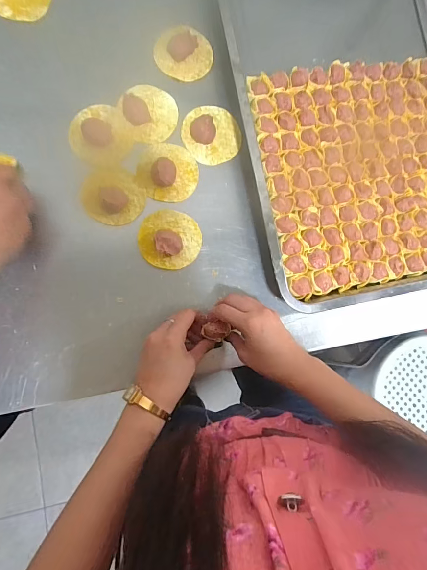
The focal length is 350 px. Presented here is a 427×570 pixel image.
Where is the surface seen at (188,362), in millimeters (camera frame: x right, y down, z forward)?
(-29, 91, 405)

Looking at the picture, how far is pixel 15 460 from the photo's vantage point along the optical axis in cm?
109.8

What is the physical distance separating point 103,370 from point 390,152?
501mm

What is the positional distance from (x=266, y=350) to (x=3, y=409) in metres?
0.33

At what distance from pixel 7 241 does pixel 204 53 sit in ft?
1.24

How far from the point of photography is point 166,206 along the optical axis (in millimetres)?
474

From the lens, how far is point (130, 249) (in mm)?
463

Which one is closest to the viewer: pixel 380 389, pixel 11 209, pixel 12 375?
pixel 11 209

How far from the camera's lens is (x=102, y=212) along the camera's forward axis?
0.46 m

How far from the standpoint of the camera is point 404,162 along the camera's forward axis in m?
0.50

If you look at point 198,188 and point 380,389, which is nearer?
point 198,188

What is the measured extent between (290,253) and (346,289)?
0.308 feet

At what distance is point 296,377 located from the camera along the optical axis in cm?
37.1

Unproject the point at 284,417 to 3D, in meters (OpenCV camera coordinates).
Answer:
(0.078, 0.146, 0.381)

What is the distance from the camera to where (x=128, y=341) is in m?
0.46

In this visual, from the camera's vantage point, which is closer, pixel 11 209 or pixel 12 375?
pixel 11 209

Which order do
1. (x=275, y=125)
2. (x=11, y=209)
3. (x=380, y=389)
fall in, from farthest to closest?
(x=380, y=389), (x=275, y=125), (x=11, y=209)

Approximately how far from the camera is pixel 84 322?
0.44m

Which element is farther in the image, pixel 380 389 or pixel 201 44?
pixel 380 389

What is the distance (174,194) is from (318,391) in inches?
12.18

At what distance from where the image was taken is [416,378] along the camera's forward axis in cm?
83.0

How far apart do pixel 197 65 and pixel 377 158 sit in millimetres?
292

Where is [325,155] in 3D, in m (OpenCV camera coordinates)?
(0.157, -0.182, 0.485)
